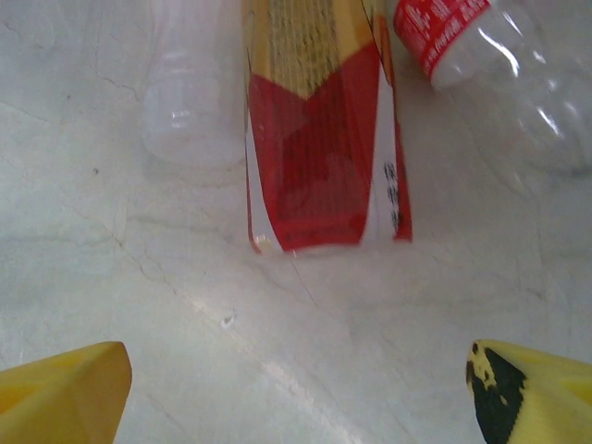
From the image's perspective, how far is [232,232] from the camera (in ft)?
0.700

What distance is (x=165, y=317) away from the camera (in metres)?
0.223

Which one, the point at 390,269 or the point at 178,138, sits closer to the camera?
the point at 178,138

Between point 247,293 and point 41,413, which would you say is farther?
point 247,293

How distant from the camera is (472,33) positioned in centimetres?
13.1

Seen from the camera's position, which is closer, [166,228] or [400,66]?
[400,66]

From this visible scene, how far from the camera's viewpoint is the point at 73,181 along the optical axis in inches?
9.82

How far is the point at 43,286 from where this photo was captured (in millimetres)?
252

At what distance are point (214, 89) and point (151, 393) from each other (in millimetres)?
184

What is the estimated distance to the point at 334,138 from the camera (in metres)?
0.131

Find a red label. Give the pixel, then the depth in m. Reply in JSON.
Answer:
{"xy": [438, 29], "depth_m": 0.138}

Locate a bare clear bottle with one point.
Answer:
(190, 102)

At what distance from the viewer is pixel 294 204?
0.438ft

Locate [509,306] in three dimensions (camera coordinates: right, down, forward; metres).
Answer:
(0.103, 0.039, 0.170)

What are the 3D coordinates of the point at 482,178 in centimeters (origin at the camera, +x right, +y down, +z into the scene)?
(9.3, -2.2, 17.7)

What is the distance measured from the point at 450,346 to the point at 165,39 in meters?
0.201

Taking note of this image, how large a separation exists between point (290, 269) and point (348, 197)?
0.277ft

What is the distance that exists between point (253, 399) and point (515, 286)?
14.9 cm

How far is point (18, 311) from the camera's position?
0.845ft
